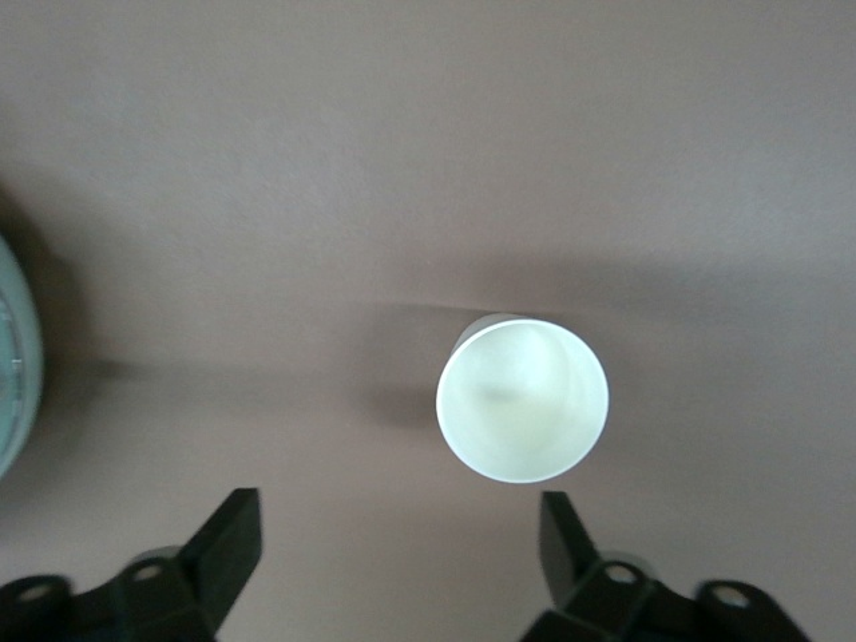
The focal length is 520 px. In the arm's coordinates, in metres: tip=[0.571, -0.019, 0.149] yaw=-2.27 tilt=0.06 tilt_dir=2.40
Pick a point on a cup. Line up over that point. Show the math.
Cup: at (522, 388)
Where the gripper would land: (416, 390)
Offset right in the image ≈ 0.065 m
Offset up in the image ≈ 0.001 m
Image right, in the arm's axes = (cos(yaw), sin(yaw)) = (cos(-2.27), sin(-2.27)) = (-0.644, -0.765)
Image up, in the arm's axes = (-sin(yaw), cos(yaw)) = (0.765, -0.644)
Move = offset right × image right + offset up × image up = 0.065 × (-0.644, -0.765) + 0.001 × (0.765, -0.644) = (-0.041, -0.050) m
Goal = tip + move = (0.571, -0.019) + (-0.041, -0.050) = (0.530, -0.069) m
Distance to move = √((-0.041)² + (-0.050)²) = 0.065 m
Lined up already (within 0.02 m)? 0.065 ≥ 0.02, so no
